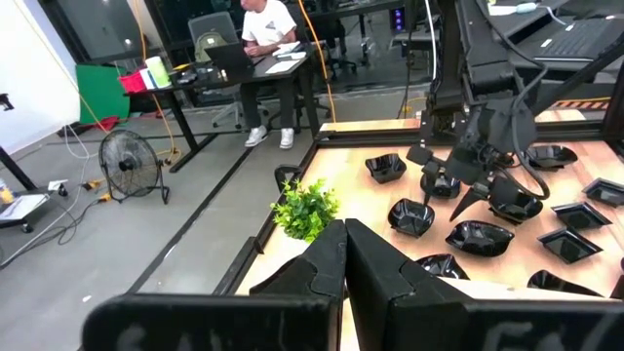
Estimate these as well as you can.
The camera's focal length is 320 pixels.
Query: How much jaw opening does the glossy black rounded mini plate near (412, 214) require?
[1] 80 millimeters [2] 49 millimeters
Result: [1] 80 millimeters
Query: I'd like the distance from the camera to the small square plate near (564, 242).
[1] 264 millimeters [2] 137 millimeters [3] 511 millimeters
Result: [3] 511 millimeters
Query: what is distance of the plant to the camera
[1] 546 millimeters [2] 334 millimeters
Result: [1] 546 millimeters
